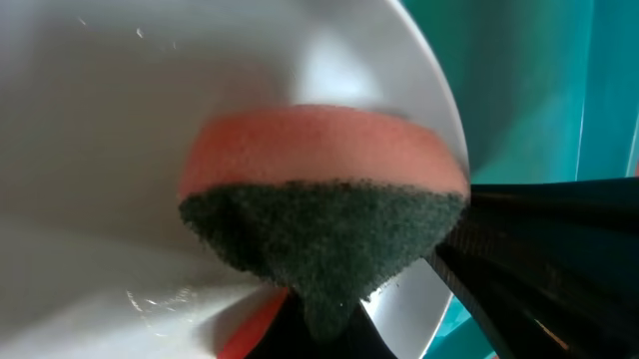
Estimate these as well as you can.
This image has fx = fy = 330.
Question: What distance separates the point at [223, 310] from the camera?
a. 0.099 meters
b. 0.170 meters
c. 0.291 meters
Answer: a. 0.099 meters

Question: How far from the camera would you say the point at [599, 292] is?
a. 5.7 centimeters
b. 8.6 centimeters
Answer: a. 5.7 centimeters

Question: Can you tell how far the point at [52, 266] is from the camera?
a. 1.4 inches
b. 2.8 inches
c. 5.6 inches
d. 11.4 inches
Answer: b. 2.8 inches

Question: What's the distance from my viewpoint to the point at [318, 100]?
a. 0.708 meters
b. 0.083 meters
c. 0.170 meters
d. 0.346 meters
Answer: b. 0.083 meters

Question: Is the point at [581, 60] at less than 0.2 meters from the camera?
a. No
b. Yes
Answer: b. Yes

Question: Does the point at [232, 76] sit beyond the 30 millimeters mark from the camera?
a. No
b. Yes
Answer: b. Yes

